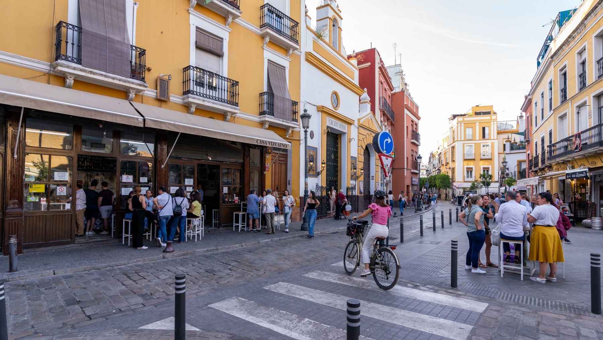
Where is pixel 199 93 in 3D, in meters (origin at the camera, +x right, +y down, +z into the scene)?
(-3.59, -2.69, 12.14)

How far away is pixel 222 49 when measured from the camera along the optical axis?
13.5 metres

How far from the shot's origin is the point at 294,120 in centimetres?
1672

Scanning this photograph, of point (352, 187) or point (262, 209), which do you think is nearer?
point (262, 209)

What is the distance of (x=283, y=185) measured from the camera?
16.2 m

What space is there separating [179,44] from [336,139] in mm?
12027

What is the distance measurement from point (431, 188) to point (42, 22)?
3162 inches

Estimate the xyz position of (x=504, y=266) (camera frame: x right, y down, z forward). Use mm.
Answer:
(4236, 2008, 7172)

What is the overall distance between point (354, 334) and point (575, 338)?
10.6 feet

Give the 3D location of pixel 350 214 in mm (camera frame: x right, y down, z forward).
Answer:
(3069, 2827, 21625)

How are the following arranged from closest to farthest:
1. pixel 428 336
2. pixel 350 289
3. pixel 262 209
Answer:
pixel 428 336, pixel 350 289, pixel 262 209

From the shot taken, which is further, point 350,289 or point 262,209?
point 262,209

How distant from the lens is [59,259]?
25.0 feet

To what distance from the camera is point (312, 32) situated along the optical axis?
18.3 m

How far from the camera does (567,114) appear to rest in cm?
2109

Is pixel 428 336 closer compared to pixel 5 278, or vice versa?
pixel 428 336

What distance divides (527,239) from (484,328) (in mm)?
4634

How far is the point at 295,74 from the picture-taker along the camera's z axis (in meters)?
17.2

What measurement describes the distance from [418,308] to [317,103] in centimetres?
1511

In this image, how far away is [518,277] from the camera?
694 cm

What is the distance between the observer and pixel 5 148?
8.08 m

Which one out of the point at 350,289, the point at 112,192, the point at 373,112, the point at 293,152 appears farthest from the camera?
the point at 373,112

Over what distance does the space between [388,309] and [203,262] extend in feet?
15.2
